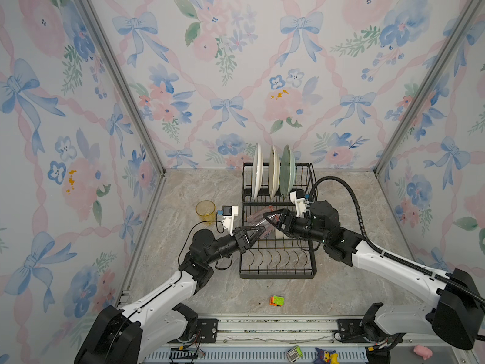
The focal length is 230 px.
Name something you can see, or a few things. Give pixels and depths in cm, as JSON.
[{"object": "pink toy pig", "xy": [426, 353], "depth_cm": 69.8}, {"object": "purple yellow toy", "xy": [332, 355], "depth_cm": 69.2}, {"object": "small colourful toy cube", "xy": [274, 300], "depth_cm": 79.3}]
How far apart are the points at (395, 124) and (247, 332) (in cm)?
108.0
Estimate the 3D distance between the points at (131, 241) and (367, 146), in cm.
121.2
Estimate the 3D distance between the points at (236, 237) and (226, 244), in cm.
4.3
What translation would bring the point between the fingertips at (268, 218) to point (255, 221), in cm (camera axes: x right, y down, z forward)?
-4.3, 1.1, 0.0
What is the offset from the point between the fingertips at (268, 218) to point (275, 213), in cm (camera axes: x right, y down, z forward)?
1.9, -2.2, -5.7
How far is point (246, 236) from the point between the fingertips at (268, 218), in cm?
10.3
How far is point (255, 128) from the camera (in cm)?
107.1
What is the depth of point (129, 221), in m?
0.964
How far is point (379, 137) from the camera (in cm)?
111.1
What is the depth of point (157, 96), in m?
0.947
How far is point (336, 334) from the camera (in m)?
0.752
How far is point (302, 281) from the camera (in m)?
0.861
